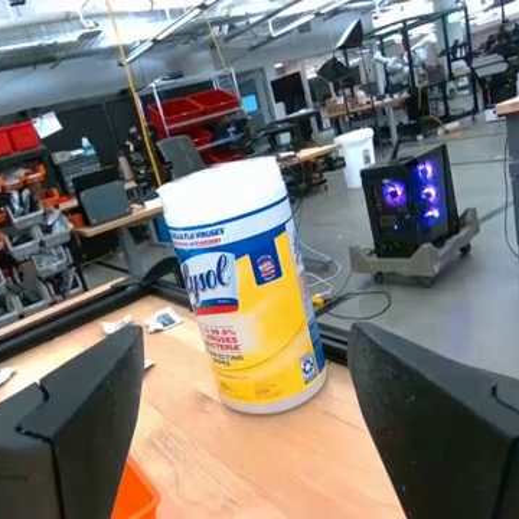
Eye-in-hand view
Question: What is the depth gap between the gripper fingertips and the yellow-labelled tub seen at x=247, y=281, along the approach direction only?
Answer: 24.2 centimeters

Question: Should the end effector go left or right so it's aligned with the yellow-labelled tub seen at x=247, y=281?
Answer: right

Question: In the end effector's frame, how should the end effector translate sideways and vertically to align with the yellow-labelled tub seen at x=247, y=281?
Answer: right 2.6 centimeters, then down 8.8 centimeters

